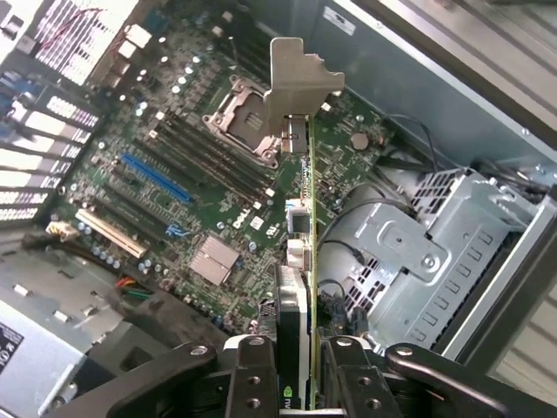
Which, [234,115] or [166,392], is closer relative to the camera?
[166,392]

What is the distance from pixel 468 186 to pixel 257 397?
318 mm

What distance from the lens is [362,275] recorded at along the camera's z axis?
0.40m

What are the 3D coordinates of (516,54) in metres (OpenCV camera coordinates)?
(0.304, -0.202, 0.432)

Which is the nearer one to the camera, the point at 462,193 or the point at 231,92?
the point at 462,193

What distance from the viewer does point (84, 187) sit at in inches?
15.51

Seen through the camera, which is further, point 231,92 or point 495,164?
point 231,92

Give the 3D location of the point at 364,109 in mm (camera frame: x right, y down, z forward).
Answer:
(101, -121, 399)

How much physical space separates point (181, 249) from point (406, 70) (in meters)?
0.29

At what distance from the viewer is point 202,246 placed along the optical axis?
1.287ft

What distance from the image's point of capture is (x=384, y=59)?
291 mm

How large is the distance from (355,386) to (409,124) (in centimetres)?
35.2

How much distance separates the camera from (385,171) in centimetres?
41.7

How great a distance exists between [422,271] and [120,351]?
0.898ft

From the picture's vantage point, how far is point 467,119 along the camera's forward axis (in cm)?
28.9

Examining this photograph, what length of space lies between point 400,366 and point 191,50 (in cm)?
39.8

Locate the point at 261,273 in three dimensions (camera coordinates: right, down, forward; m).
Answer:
(-0.019, 0.071, 0.402)

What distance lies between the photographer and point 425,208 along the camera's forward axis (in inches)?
14.29

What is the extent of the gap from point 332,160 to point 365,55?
12.4 cm

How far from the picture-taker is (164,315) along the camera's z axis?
32.6cm

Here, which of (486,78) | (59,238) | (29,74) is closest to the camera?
(486,78)

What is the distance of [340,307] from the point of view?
12.33 inches

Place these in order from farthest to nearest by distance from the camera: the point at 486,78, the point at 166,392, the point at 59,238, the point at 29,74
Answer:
the point at 59,238
the point at 29,74
the point at 486,78
the point at 166,392
